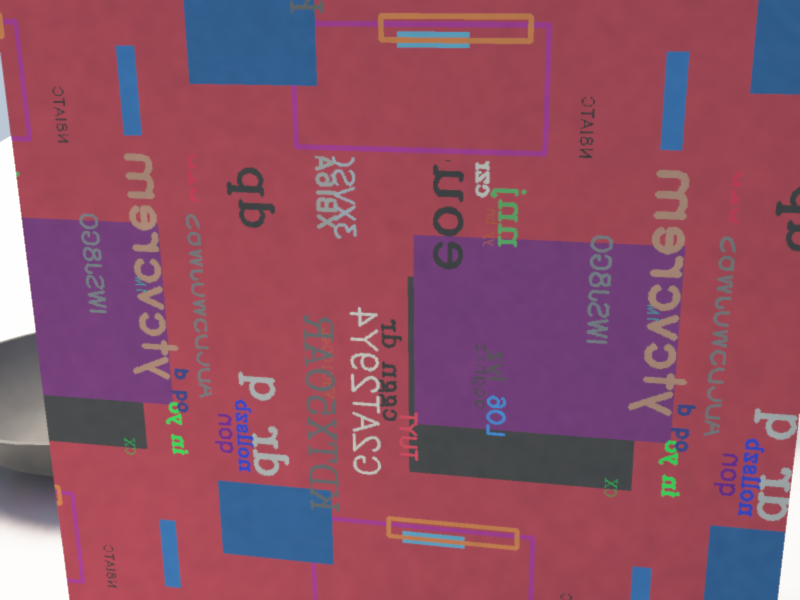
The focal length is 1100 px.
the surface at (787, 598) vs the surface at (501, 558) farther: The surface at (787, 598).
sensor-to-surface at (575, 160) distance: 27.9 centimeters.
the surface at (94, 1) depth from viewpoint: 29.2 centimeters.
